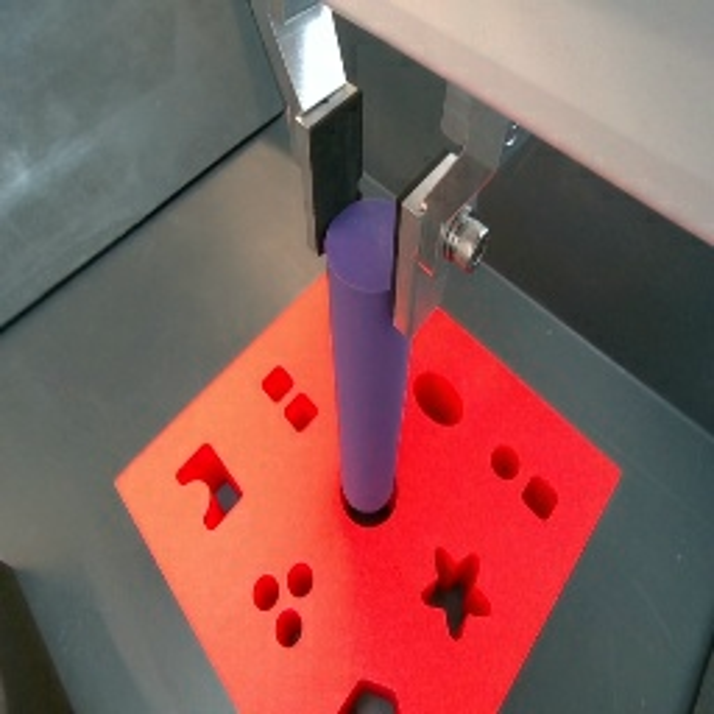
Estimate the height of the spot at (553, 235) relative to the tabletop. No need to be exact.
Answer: 53 millimetres
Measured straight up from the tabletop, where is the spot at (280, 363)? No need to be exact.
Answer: 50 millimetres
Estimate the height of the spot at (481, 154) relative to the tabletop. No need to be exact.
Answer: 233 millimetres
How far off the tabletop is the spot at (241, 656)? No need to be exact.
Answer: 50 millimetres
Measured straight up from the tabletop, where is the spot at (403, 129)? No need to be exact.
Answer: 59 millimetres
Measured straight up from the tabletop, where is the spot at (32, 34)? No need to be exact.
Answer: 114 millimetres
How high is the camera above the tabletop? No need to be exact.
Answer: 306 millimetres
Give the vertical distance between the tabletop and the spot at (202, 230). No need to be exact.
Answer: 0 millimetres
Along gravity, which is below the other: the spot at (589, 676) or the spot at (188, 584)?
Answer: The spot at (589, 676)
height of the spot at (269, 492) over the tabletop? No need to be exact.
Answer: 50 millimetres
